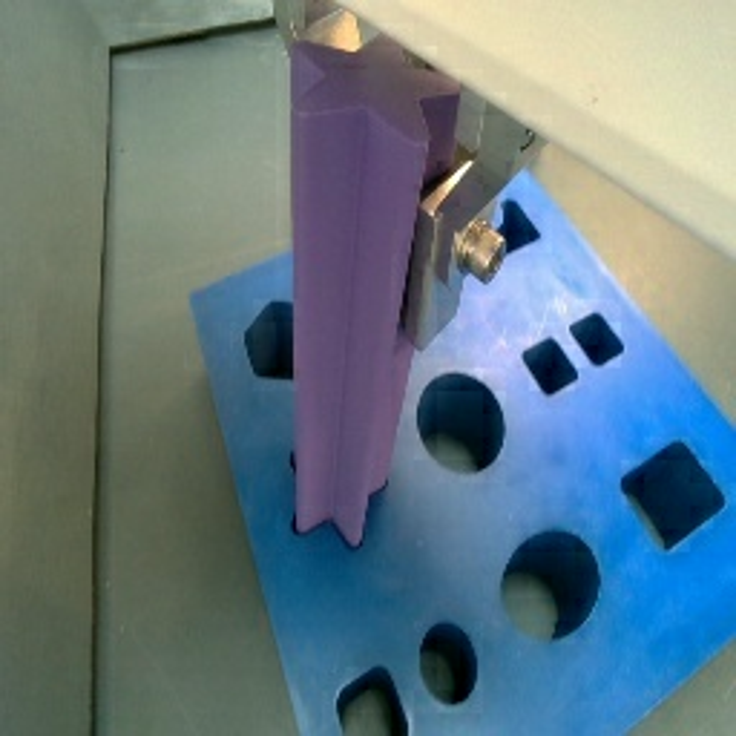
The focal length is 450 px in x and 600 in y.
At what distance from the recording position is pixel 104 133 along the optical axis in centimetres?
39.1

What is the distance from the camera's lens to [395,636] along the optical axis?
17.8 centimetres

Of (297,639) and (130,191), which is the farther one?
(130,191)

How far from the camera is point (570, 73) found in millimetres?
64

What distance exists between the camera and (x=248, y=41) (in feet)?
1.556

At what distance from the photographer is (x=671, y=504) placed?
0.225 m

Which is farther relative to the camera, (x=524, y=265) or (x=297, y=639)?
(x=524, y=265)

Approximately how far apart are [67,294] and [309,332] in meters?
0.239

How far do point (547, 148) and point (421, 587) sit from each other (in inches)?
13.22

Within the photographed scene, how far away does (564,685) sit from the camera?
171 mm

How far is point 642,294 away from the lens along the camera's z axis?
325 mm

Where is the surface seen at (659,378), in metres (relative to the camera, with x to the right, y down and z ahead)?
(0.155, 0.003, 0.231)

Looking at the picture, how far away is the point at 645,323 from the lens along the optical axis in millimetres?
245

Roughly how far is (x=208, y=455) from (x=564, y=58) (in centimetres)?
24.6

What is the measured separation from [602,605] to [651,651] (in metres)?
0.020

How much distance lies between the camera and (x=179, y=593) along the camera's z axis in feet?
0.763

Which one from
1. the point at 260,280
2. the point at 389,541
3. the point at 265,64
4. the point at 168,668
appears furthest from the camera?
the point at 265,64

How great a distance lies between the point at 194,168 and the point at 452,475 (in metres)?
0.304

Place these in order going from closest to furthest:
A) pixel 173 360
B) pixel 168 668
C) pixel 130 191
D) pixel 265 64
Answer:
1. pixel 168 668
2. pixel 173 360
3. pixel 130 191
4. pixel 265 64

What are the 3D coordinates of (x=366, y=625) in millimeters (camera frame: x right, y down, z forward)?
(3, 76, 180)

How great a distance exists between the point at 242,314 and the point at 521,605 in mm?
184

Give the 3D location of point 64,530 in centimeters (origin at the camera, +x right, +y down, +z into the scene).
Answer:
(-15.1, 6.1, 22.9)

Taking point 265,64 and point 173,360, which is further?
point 265,64
